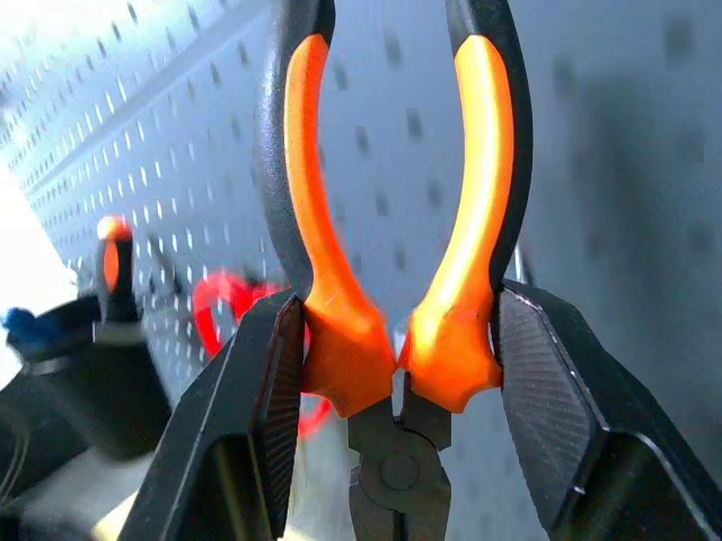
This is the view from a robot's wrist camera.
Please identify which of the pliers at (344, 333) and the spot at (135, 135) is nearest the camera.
The pliers at (344, 333)
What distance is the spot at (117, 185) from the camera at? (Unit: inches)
13.0 inches
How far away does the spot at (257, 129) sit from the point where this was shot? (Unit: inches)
3.2 inches
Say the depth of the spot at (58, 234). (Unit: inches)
19.9 inches
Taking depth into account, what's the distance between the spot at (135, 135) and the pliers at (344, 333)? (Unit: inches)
10.3 inches
